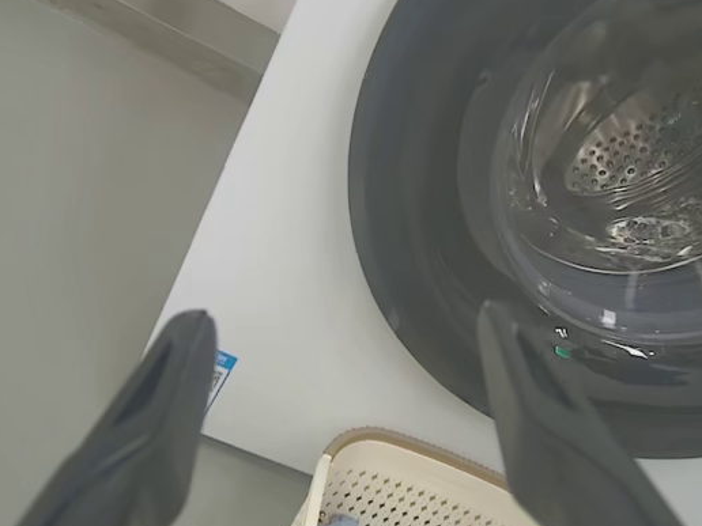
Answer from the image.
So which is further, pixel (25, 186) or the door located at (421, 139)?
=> pixel (25, 186)
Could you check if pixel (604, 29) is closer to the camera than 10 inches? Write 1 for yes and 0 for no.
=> 0
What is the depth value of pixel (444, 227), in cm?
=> 47.8 centimetres
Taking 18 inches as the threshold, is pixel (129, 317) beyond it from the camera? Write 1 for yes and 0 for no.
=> 1
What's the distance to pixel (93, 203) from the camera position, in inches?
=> 33.3 inches
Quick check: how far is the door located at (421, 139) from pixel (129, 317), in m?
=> 0.442 metres
